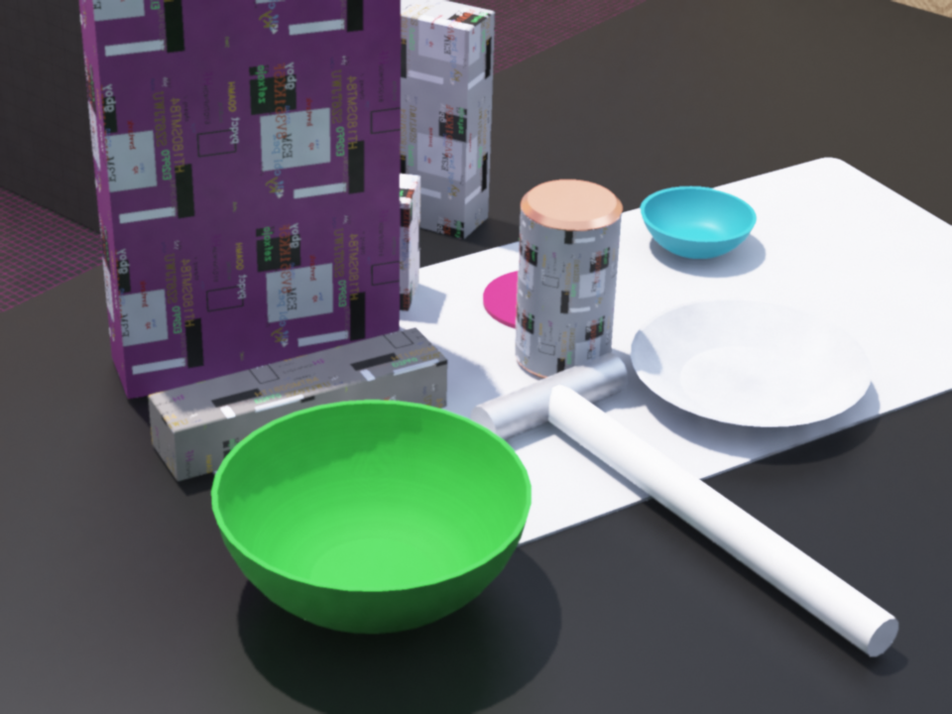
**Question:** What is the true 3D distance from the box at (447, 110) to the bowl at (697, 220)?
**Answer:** roughly 8.5 inches

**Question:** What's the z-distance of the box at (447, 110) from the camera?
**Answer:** 54.2 inches, roughly.

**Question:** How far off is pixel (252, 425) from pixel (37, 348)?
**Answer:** roughly 8.2 inches

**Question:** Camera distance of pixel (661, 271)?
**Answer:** Somewhere near 54.7 inches.

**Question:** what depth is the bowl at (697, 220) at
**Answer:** Maybe 56.8 inches.

